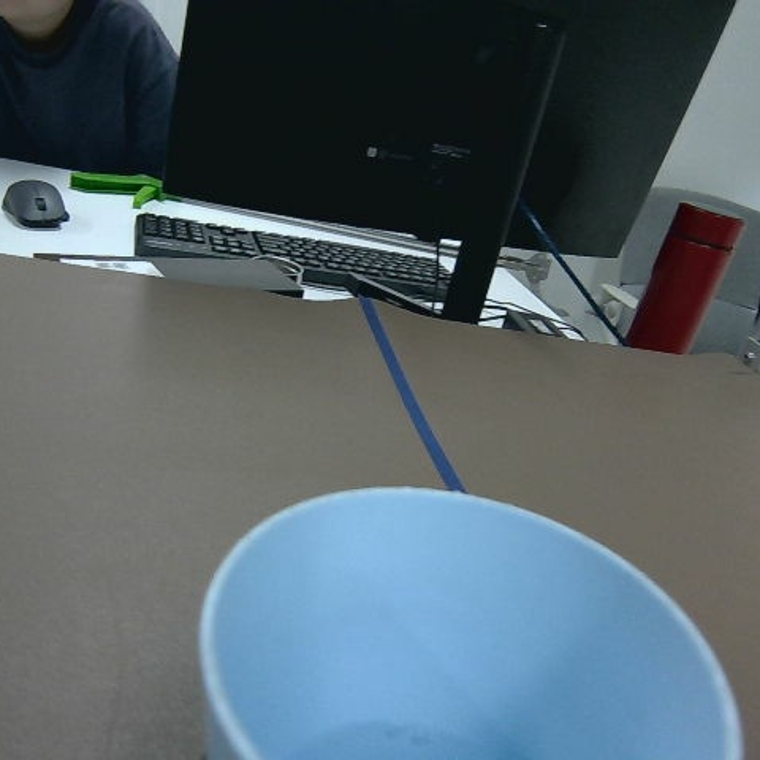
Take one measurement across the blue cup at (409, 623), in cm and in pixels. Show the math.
Real size: about 10.6 cm
Opposite edges: (201, 623), (692, 623)
Size in pixels = 692 - 201 = 491 px
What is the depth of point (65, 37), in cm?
101.6
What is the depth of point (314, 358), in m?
0.474
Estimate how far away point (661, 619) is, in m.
0.165
